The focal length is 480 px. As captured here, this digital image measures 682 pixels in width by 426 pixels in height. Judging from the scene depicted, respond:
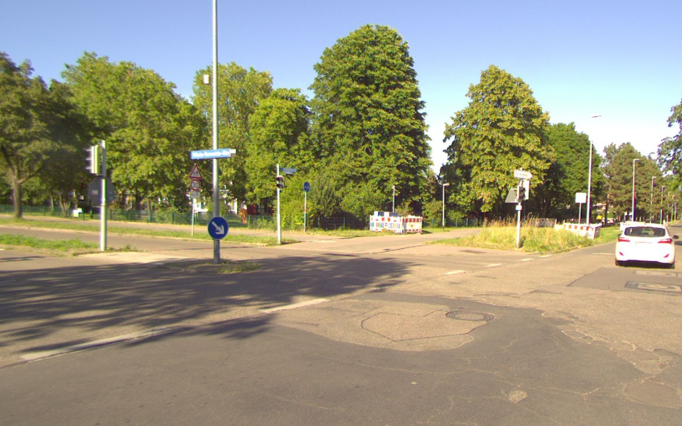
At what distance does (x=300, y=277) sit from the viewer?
32.7 feet

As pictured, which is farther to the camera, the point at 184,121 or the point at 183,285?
the point at 184,121

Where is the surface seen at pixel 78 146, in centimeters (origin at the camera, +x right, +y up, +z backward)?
(-2232, 544, -4267)

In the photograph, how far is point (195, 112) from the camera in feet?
133

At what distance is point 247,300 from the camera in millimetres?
7414

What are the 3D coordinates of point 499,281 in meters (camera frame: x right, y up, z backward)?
(3.51, -1.45, -10.28)

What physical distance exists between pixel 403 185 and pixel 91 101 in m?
25.7

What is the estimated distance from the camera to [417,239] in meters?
22.5

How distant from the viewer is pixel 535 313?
268 inches

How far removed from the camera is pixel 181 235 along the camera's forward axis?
23244 millimetres

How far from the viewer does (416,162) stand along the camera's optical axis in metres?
42.3

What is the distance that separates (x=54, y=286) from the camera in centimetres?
844

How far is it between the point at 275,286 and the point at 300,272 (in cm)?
191

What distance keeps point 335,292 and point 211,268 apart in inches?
168

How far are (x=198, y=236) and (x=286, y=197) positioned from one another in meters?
7.35

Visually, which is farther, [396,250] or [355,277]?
[396,250]

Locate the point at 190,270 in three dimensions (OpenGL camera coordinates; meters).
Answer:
(-3.31, -1.22, -10.78)

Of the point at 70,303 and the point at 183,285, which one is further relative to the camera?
the point at 183,285

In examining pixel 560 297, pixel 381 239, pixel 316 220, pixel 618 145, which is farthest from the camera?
pixel 618 145

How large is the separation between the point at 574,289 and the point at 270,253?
8.84 meters

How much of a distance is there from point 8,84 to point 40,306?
34.2 meters

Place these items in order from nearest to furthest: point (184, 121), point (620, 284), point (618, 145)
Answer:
1. point (620, 284)
2. point (184, 121)
3. point (618, 145)

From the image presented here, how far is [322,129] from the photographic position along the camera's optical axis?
42523 mm
